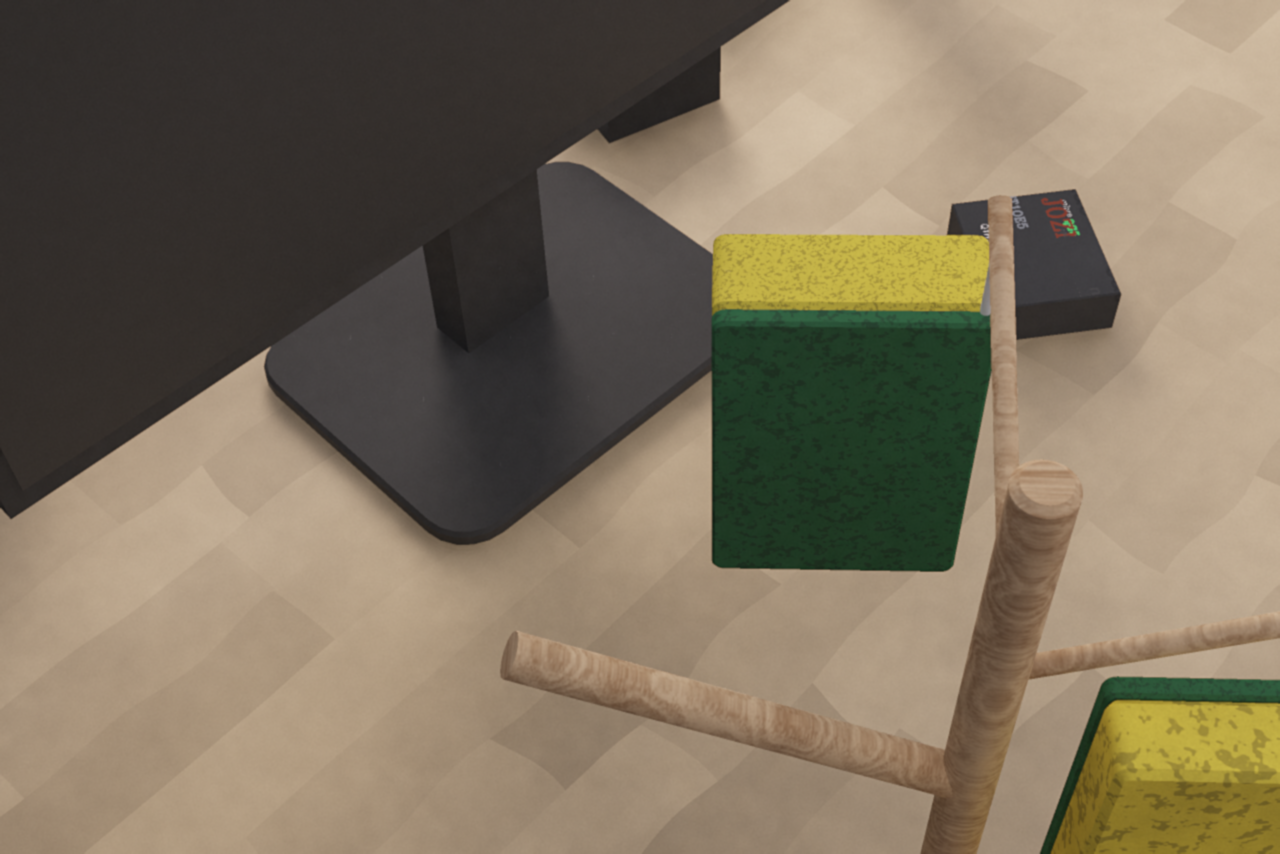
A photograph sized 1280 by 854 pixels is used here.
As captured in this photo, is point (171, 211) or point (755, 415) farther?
point (171, 211)

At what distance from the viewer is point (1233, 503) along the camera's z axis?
80.7 centimetres

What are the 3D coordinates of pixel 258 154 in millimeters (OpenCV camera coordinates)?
(-148, -106, 667)

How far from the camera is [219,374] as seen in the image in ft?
2.37

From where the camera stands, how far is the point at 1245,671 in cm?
75.1

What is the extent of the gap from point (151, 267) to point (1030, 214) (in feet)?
1.50

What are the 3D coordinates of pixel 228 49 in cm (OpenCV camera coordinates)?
(-15.0, -13.8, 62.6)

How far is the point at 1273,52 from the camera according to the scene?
3.306 feet

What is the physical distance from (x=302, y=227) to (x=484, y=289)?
5.88 inches

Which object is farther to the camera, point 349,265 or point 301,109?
point 349,265

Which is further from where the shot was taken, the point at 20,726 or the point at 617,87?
the point at 617,87

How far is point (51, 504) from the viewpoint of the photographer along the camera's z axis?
82.4 centimetres

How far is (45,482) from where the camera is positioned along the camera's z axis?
68.5cm

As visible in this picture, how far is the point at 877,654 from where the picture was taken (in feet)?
2.50

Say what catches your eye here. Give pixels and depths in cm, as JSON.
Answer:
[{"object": "monitor", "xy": [314, 186], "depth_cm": 69.9}]

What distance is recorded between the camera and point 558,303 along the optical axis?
2.901 ft

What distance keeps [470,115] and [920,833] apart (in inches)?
14.15

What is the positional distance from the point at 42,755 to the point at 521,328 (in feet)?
1.00
